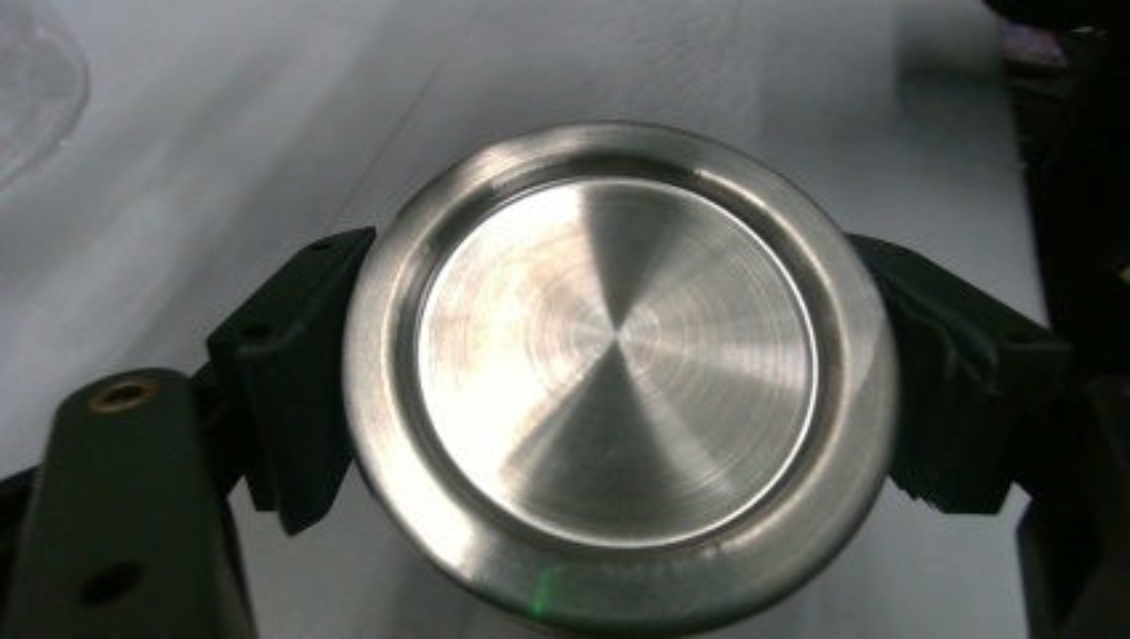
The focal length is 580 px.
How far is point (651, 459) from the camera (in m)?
0.071
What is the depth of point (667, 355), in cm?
7.6
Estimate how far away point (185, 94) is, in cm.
18.0
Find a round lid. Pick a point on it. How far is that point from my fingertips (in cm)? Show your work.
Where the fingertips would meet: at (590, 294), depth ~ 10.8 cm
Round lid: at (622, 352), depth ~ 7.6 cm
Forward = object depth - fingertip depth = 7.6 - 10.8 = -3.2 cm
Right of the fingertips ~ 0.3 cm
Down from the fingertips ~ 0.9 cm
Straight-line distance = sqrt(forward**2 + right**2 + down**2) = sqrt((-3.2)**2 + 0.3**2 + 0.9**2) = 3.3 cm
